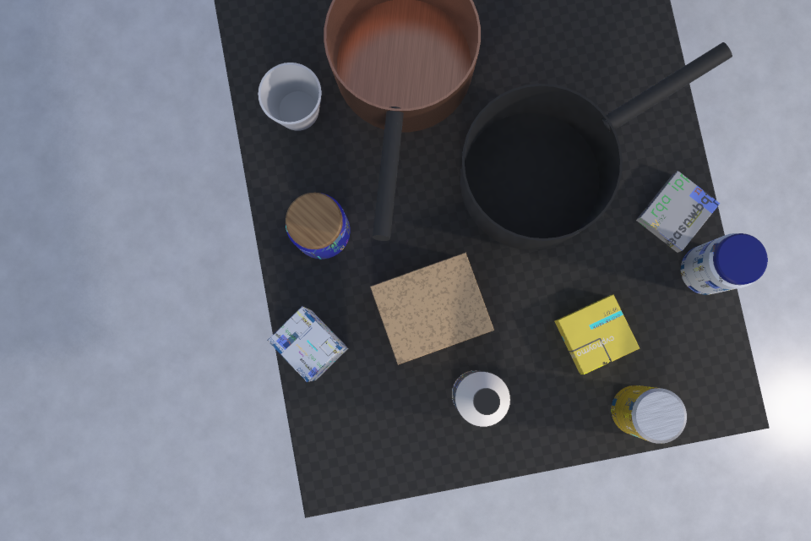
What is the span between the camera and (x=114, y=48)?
2.152m

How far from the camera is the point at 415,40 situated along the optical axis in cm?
121.5

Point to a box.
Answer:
(307, 344)

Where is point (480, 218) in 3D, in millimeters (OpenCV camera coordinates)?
(97, -67, 1121)

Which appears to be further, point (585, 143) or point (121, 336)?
point (121, 336)

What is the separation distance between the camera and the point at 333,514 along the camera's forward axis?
203.0 cm

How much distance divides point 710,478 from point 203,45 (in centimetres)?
160.6

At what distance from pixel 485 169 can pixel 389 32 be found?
237 mm

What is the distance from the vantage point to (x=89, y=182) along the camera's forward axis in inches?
83.44

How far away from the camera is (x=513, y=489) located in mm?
2030

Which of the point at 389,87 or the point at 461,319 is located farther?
the point at 389,87

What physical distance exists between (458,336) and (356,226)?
0.694 feet

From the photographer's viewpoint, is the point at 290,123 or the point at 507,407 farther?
the point at 290,123

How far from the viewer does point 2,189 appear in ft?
6.959

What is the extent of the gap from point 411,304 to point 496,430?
0.208m

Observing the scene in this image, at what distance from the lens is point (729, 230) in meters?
2.082

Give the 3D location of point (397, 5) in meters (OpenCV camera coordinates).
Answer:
(-0.011, -0.373, 1.221)

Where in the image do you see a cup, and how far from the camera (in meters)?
(291,95), 1.210 meters

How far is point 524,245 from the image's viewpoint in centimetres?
114.0
